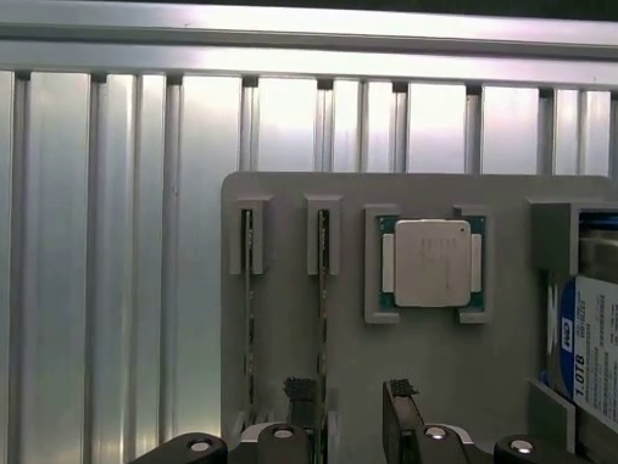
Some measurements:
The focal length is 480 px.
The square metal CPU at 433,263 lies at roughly 23 centimetres from the camera.
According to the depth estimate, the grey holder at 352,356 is 25 centimetres from the camera.
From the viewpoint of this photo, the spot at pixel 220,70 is 25 centimetres away.
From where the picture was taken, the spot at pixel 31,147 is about 25 centimetres away.
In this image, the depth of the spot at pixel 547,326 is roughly 24 centimetres.
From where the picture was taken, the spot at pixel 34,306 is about 26 centimetres away.
